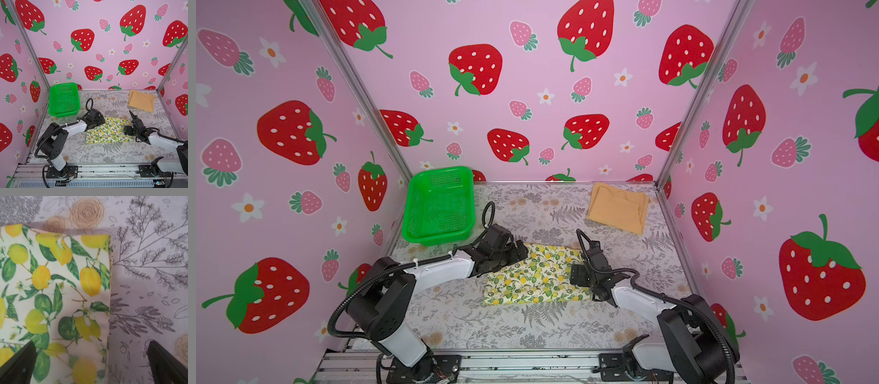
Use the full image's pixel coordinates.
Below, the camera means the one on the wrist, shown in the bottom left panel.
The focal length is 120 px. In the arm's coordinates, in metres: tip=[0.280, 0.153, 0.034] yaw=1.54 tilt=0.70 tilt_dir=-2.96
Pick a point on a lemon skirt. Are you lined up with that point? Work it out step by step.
Lemon skirt: at (14, 285)
Spot straight below the gripper: (97, 341)
Offset right in the image ≈ -0.089 m
Offset up in the image ≈ 0.050 m
Image right, in the arm's axes = (cos(yaw), sin(yaw)) = (cos(1.54), sin(1.54)) = (0.031, 1.000)
Image up, in the arm's axes = (-sin(yaw), cos(yaw)) = (-1.000, 0.031)
Move = offset right · image right + offset up · image up = -0.089 · (0.031, 1.000) + 0.050 · (-1.000, 0.031) = (-0.053, -0.087) m
Target = tip + move = (0.280, 0.153) + (-0.053, -0.087) = (0.227, 0.066) m
Length of the move = √((-0.053)² + (-0.087)²) = 0.102 m
Lined up (within 0.02 m)? 0.102 ≥ 0.02, so no
